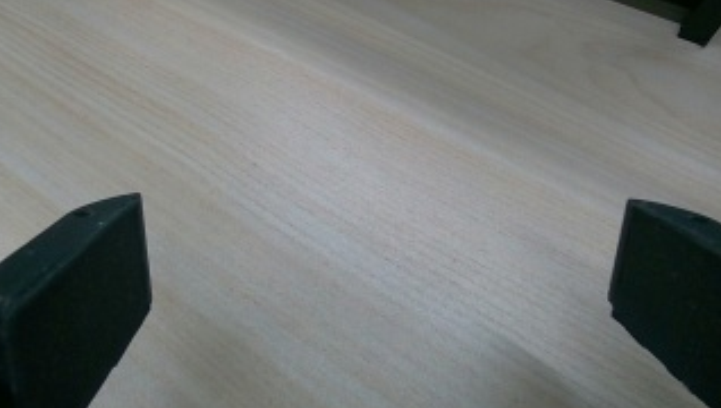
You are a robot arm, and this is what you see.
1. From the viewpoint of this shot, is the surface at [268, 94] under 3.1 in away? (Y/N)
N
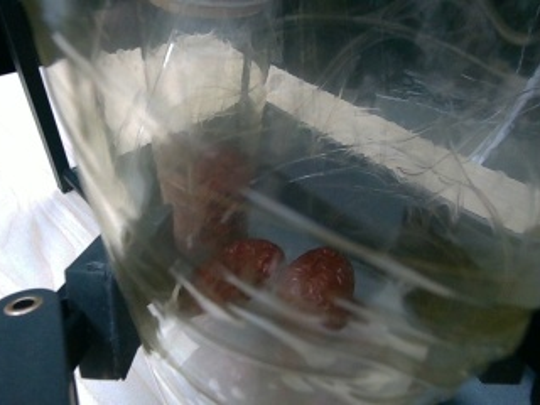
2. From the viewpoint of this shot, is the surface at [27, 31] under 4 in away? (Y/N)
N
